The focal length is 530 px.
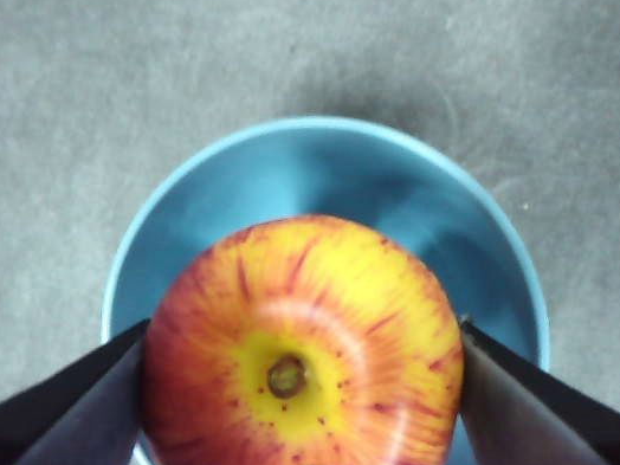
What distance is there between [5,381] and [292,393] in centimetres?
17.9

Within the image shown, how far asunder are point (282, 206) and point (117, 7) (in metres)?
0.103

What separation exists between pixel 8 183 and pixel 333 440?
18.7cm

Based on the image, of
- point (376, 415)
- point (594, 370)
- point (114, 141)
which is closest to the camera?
point (376, 415)

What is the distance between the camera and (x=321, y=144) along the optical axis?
16.3cm

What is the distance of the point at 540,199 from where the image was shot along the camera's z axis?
18.7 centimetres

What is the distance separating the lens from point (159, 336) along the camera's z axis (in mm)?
108

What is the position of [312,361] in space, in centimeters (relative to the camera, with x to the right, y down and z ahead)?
(0.1, 2.4, 10.1)

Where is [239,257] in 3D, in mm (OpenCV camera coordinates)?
(-14, 5, 106)

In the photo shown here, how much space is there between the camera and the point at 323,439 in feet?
0.319

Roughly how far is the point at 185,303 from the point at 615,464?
0.251 ft

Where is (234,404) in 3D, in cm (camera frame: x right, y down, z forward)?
(-1.4, 3.2, 9.9)

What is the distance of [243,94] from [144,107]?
4.0 cm

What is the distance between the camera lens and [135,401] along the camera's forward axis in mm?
112

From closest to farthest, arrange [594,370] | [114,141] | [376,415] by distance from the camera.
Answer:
[376,415], [594,370], [114,141]

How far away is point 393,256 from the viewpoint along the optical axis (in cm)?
10.8

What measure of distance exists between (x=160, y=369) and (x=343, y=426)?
0.123 feet

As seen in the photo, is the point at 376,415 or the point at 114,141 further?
the point at 114,141

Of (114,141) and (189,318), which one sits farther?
(114,141)

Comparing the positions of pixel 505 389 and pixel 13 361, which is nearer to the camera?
pixel 505 389

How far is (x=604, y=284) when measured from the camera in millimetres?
185

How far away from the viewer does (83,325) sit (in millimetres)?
217

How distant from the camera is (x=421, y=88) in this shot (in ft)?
0.630
